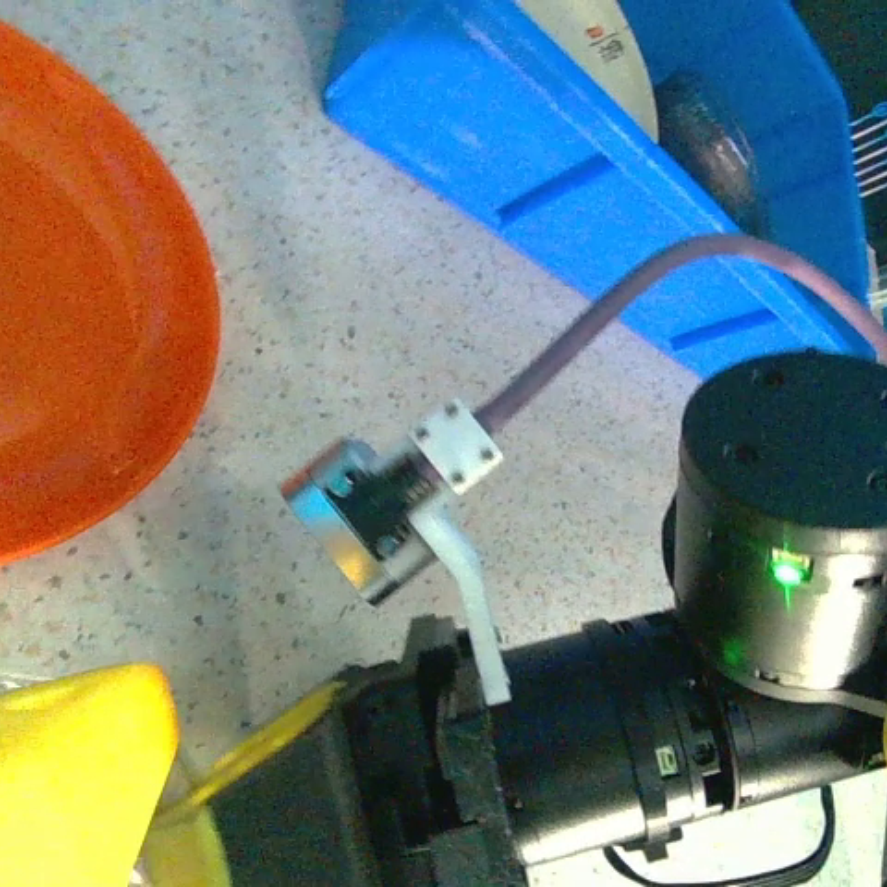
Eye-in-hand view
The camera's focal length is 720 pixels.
Question: Between the plate at pixel (71, 294) and the plastic bin at pixel (453, 87), which lies closer to the gripper fingers? Reply in plain English.
Answer: Of the plate at pixel (71, 294) and the plastic bin at pixel (453, 87), the one the claw is nearest to is the plate.

